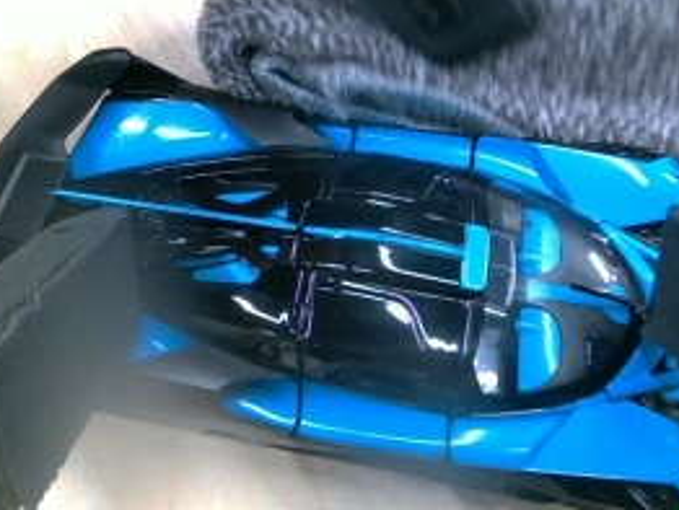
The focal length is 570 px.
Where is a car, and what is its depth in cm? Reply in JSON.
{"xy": [395, 273], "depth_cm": 9.1}
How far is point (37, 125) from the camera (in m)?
0.109
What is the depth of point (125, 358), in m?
0.087
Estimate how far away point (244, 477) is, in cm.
10.8
